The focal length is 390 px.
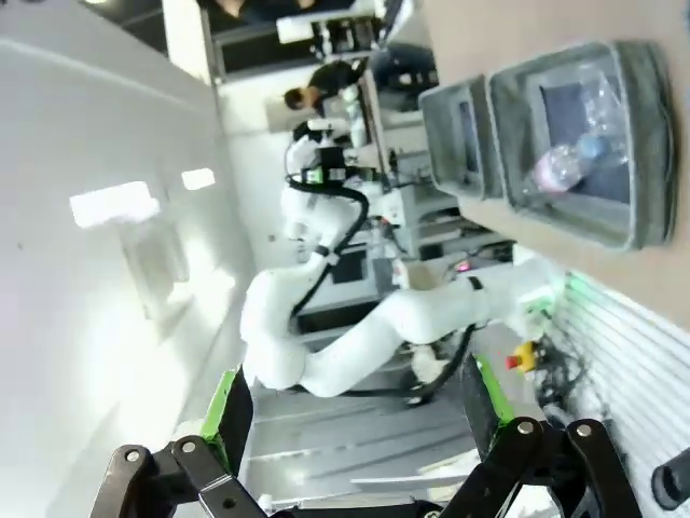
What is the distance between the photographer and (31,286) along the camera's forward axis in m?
1.491

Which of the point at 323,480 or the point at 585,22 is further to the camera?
the point at 323,480

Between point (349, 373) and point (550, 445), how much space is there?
81.2cm

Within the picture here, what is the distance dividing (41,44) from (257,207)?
4169 millimetres

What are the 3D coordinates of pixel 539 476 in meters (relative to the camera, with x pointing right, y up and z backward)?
(0.052, -0.055, -0.085)

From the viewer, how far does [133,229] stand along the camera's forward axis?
8.739 feet

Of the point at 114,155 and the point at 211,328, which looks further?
the point at 211,328

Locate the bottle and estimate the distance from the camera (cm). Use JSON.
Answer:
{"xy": [567, 162], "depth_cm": 43.6}

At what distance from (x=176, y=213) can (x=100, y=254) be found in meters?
1.425

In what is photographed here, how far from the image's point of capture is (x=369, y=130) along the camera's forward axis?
2373 millimetres

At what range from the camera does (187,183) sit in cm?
391.7

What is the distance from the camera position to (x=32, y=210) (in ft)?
5.217

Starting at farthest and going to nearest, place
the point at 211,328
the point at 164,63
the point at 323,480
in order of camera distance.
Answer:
the point at 164,63, the point at 211,328, the point at 323,480

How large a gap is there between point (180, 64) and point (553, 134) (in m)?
5.873

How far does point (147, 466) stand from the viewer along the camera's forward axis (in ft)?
0.286

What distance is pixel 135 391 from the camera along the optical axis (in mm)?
2130

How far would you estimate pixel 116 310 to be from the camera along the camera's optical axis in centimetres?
220.7

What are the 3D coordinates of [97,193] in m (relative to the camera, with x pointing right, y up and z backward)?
(-1.664, 0.505, -2.275)
